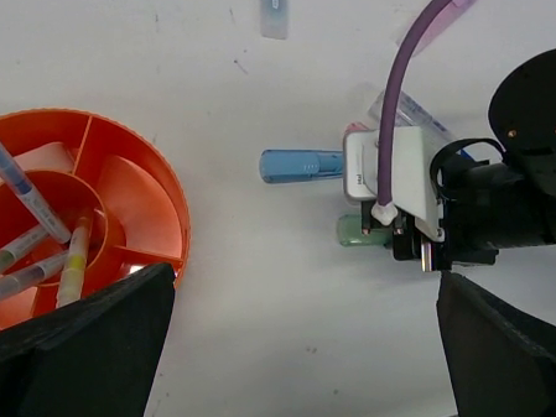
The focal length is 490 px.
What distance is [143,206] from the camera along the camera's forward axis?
36.4 centimetres

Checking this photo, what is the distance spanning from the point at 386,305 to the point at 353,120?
168 mm

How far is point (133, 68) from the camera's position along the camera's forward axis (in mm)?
408

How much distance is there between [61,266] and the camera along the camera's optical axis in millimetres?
265

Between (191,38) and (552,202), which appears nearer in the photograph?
(552,202)

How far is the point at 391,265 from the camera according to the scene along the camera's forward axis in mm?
422

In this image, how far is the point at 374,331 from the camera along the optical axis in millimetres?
409

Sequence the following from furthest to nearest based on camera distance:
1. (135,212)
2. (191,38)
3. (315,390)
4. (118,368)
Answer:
(191,38), (315,390), (135,212), (118,368)

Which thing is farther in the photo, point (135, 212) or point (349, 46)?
point (349, 46)

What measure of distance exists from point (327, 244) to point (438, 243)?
130 mm

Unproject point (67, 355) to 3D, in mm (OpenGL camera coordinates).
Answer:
(-38, -27, -92)

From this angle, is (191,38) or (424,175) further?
(191,38)

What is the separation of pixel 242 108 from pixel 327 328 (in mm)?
200

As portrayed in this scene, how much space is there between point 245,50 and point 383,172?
230mm

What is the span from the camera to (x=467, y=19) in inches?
19.26

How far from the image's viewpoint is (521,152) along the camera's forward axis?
0.726 feet

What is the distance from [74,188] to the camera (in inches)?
10.96

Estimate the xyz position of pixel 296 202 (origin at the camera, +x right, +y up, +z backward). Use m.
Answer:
(0.017, 0.005, -0.416)

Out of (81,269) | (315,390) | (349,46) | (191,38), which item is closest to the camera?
(81,269)

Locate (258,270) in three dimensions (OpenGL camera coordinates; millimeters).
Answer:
(-15, -51, -398)

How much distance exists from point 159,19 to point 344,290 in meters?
0.28

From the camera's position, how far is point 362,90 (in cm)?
44.8

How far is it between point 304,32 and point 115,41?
161 mm
